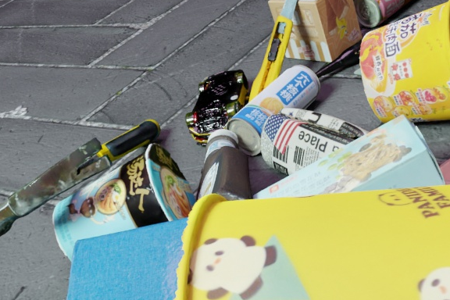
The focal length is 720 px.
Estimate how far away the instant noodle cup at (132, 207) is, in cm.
72.9
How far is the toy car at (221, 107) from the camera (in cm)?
95.1
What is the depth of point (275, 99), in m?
0.86
